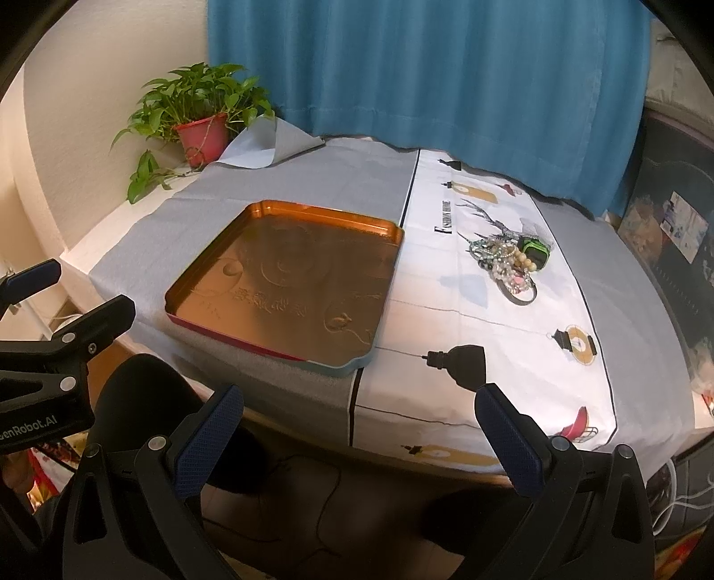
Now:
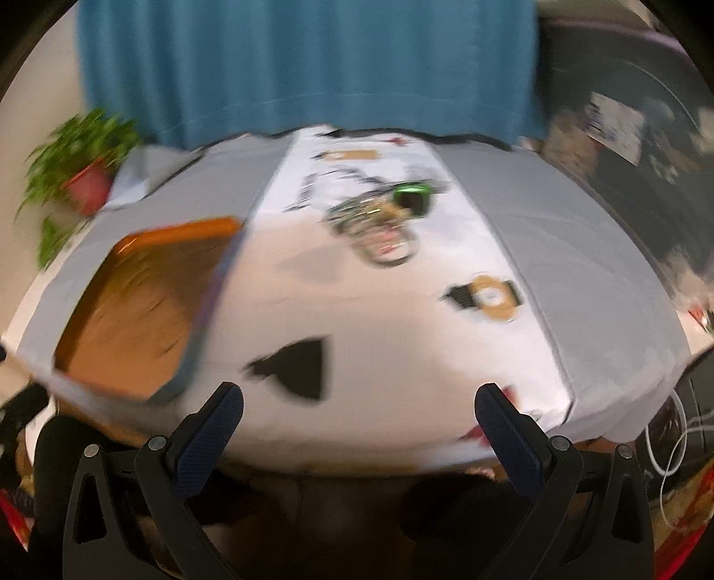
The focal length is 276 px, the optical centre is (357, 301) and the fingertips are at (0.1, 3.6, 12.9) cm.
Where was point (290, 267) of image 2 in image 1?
[449, 284]
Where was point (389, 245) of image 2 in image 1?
[518, 287]
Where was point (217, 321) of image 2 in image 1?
[392, 314]
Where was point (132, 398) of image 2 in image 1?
[309, 365]
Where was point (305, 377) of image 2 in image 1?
[469, 374]
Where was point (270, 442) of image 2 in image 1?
[425, 422]
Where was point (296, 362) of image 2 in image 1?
[463, 362]
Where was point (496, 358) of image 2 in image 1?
[578, 388]
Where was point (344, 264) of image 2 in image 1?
[489, 293]
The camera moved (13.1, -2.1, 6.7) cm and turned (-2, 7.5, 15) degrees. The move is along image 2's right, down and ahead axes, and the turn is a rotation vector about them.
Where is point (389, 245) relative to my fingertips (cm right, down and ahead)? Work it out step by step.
Same point in image 1: (518, 287)
Lens distortion: too large to triangulate
Depth ≈ 30.1 cm
Right of the camera = (x - centre x) · depth / focal length = (389 - 357) · 30.1 / 276 = 3.5 cm
Down from the camera = (y - centre y) · depth / focal length = (245 - 301) · 30.1 / 276 = -6.1 cm
From the fingertips = (right, down, depth) - fingertips = (3.5, -6.1, 30.1) - (0.1, 3.6, 12.9) = (3.4, -9.7, 17.2) cm
Is that point where the fingertips would close? no
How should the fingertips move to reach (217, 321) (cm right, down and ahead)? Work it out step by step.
Same point in image 1: (392, 314)
Lens distortion: too large to triangulate
Depth ≈ 23.3 cm
Right of the camera ≈ -13.1 cm
Down from the camera ≈ 1.9 cm
From the fingertips = (right, down, depth) - fingertips = (-13.1, 1.9, 23.3) - (0.1, 3.6, 12.9) = (-13.2, -1.7, 10.4) cm
Is that point where the fingertips would close? no
